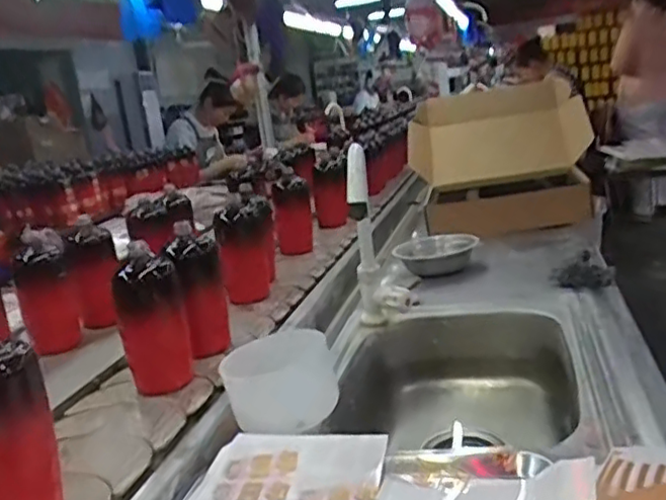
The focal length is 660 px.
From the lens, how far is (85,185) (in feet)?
7.639

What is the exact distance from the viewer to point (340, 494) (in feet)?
2.007

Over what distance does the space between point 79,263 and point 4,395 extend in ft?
1.968

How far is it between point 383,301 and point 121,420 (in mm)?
438

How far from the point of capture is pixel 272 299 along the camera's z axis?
3.898 ft

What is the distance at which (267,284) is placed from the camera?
124.2 centimetres

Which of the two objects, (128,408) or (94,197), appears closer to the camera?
(128,408)

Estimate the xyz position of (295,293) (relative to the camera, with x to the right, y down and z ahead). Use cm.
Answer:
(-7.0, 7.9, 121.9)

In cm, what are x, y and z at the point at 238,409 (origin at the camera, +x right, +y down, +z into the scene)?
(-10.6, 17.9, 74.3)

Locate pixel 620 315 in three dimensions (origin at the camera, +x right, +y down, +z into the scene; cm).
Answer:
(40.4, 9.2, 93.1)

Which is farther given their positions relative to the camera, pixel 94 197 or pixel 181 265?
pixel 94 197

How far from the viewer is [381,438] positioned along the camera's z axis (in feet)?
2.126

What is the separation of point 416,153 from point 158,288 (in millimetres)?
1319

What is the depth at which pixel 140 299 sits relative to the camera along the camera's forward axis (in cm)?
83.7

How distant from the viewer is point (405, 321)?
1084 mm

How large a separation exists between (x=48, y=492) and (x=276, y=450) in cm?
21.5

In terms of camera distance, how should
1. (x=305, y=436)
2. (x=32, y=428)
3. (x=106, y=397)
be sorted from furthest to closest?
(x=106, y=397) → (x=305, y=436) → (x=32, y=428)

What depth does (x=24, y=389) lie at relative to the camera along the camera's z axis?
0.584m

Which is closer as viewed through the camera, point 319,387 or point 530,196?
point 319,387

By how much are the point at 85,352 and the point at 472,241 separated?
769 mm

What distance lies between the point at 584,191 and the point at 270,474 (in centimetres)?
119.2

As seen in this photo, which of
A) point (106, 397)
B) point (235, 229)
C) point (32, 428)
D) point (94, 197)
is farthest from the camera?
point (94, 197)

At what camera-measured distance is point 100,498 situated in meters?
0.623
